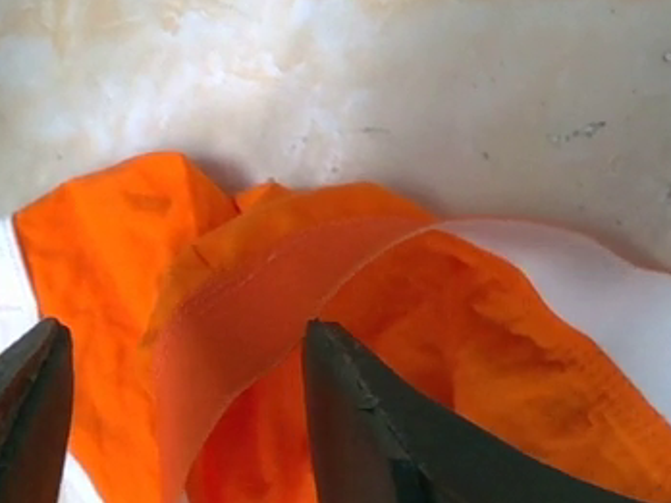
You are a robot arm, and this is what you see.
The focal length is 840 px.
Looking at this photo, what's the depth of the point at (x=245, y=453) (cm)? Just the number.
19.6
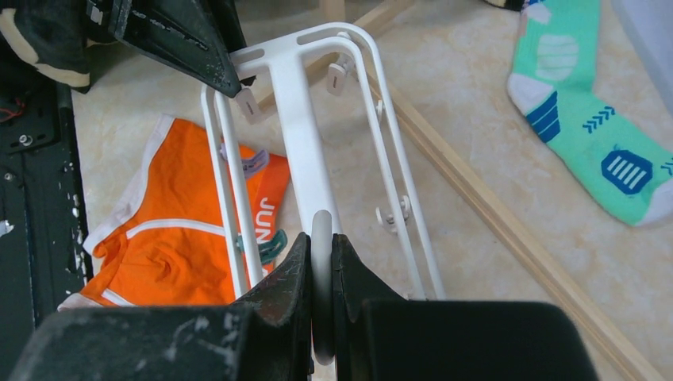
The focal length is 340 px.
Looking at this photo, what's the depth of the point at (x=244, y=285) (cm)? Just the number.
22.5
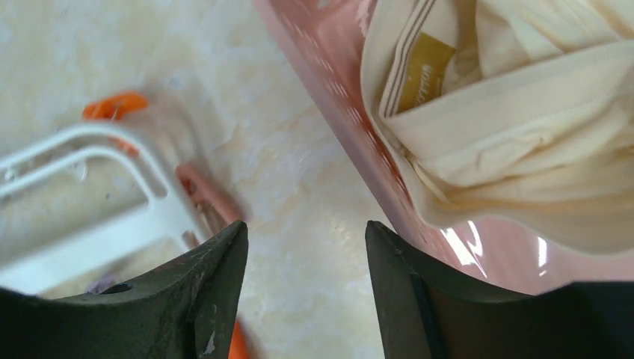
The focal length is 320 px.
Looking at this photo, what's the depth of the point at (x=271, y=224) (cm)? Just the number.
22.5
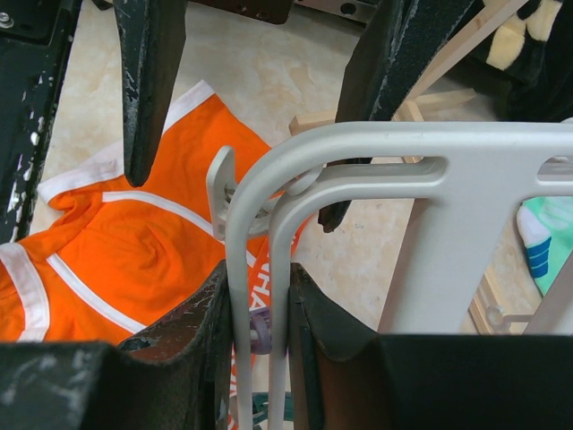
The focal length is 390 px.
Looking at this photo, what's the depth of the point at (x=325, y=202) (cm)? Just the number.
10.1
